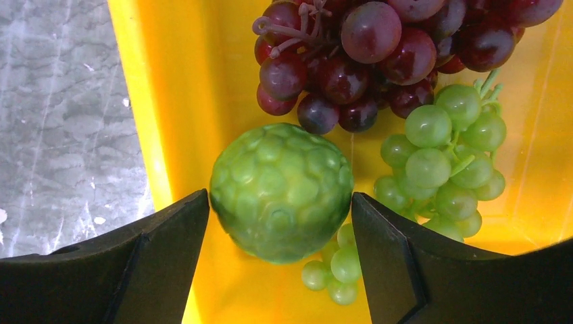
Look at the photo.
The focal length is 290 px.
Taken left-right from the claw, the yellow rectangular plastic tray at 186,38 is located 4.4 centimeters to the left.
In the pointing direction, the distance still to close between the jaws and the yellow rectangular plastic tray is 4.9 centimeters.
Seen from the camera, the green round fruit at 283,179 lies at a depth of 11.8 centimeters.
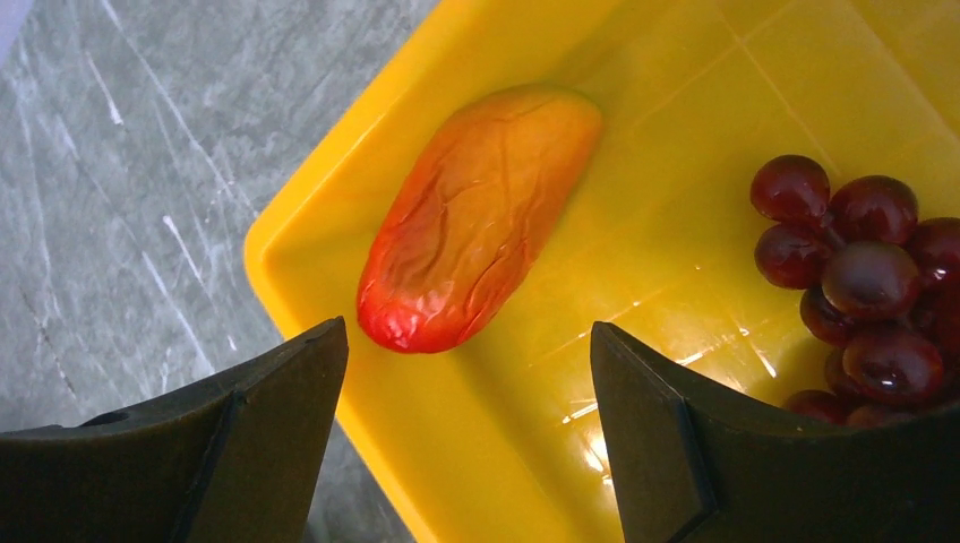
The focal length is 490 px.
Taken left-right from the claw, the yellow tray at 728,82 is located 8.1 centimeters to the right.
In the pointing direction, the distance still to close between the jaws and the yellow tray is 6.2 centimeters.
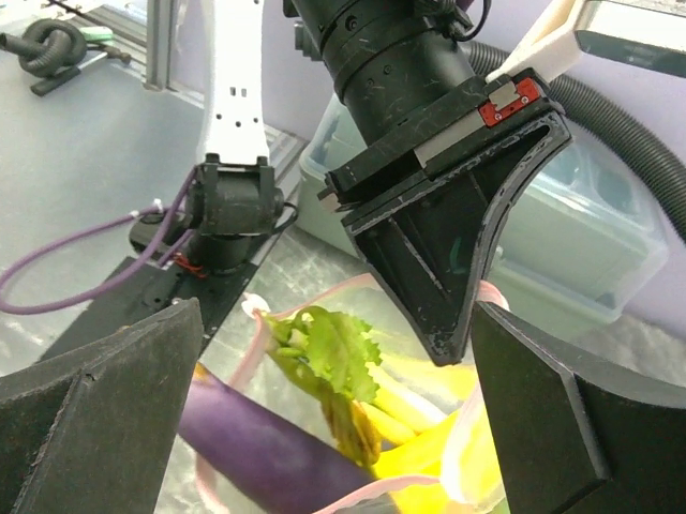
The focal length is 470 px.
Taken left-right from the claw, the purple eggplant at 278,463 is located 2.8 centimeters to the left.
